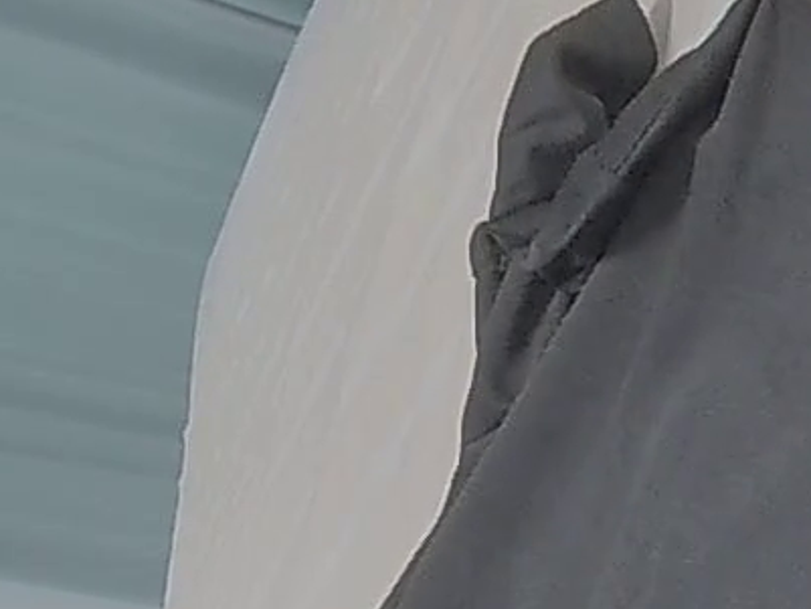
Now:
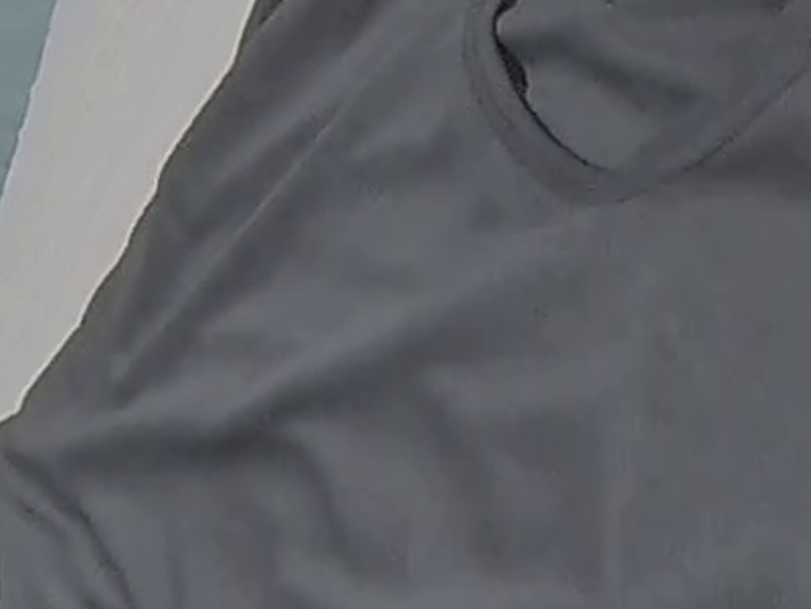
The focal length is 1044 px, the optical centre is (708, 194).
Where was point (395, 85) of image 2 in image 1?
out of view
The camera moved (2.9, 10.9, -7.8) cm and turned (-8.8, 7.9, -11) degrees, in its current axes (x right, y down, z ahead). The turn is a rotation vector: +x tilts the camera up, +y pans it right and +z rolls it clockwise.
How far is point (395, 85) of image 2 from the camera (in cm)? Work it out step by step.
Same point in image 1: out of view, so can't triangulate
Depth ≈ 33.6 cm
